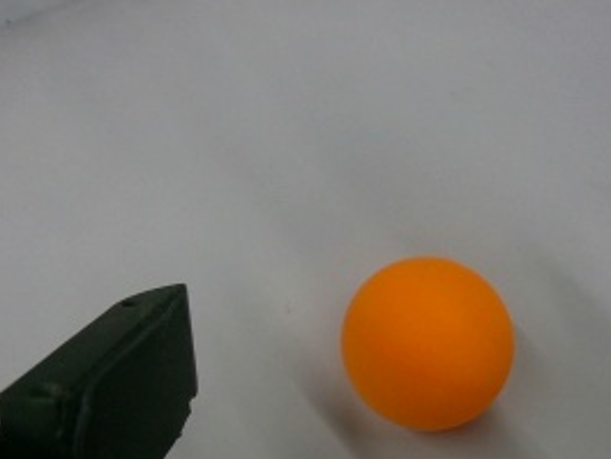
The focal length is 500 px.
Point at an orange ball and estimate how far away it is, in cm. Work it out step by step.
Position in the image: (430, 342)
Edge pixels: (366, 281), (489, 405)
Size in the image = √((489 - 366)² + (405 - 281)²) = 175 px
True size ≈ 3.9 cm
Distance = focal length × true size / size in the image = 500 × 3.9 / 175 = 11.1 cm
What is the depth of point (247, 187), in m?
0.155
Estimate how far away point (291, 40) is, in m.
0.181
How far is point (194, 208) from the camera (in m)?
0.150
